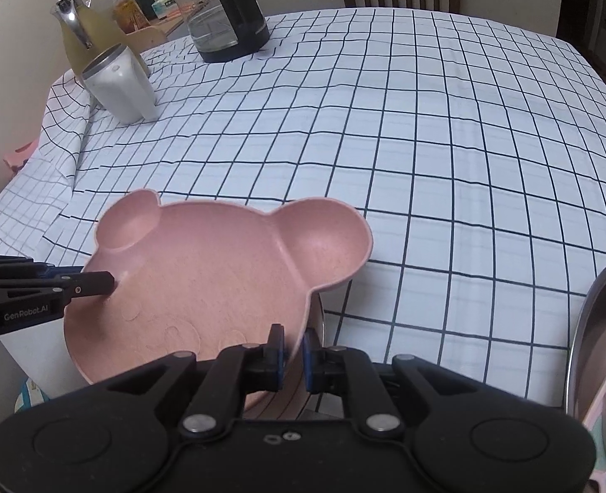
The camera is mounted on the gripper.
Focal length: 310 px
- By how much does the camera's distance to the point at [431, 88] exceed its distance to the point at [398, 368]?
[a] 0.128 m
[b] 0.244 m
- [b] 0.244 m
- By how much does the camera's distance to the point at [364, 237] exceed its distance to the point at [60, 431]?
[a] 0.076 m
[b] 0.135 m
- [b] 0.135 m
- By how much does the camera's distance to the point at [155, 131] exceed its distance to the point at [295, 142]?
[a] 0.088 m
[b] 0.057 m
[c] 0.137 m
- [a] 0.088 m
- Camera distance of the point at [72, 348]?
[a] 0.347 m
[b] 0.159 m
- [b] 0.159 m
- Based on this photo, what's the distance between the point at [72, 348] and the point at [155, 131]?
[a] 0.242 m
[b] 0.524 m
[c] 0.356 m
- [c] 0.356 m
